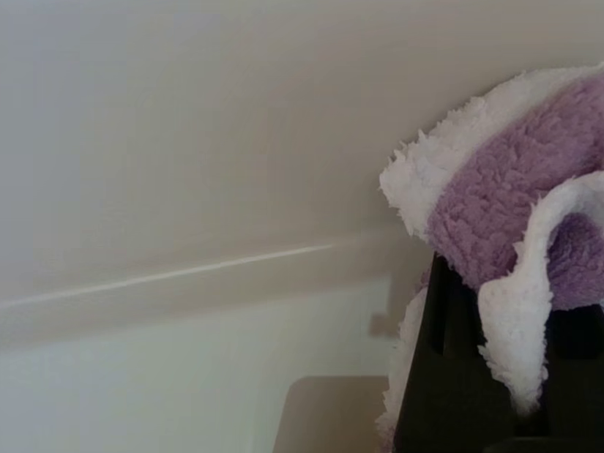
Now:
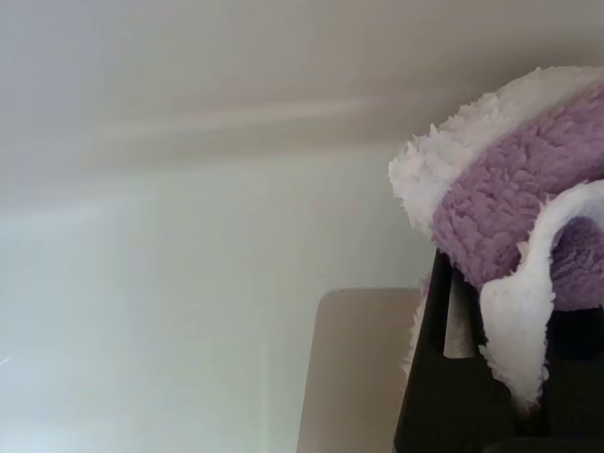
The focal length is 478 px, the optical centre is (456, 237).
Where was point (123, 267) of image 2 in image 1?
out of view
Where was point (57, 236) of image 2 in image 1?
out of view
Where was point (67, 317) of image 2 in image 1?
out of view
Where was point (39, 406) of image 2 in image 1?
out of view
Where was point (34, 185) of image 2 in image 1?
out of view
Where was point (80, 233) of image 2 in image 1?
out of view
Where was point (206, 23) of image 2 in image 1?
out of view
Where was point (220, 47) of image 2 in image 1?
out of view
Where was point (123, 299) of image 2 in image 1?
out of view
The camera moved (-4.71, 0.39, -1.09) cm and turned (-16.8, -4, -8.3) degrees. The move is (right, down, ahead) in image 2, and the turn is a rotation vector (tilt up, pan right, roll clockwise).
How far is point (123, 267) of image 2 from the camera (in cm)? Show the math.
Same point in image 1: out of view, so can't triangulate
Depth ~ 16.7 cm
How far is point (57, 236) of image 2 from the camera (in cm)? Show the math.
Same point in image 1: out of view, so can't triangulate
Depth ~ 16.8 cm
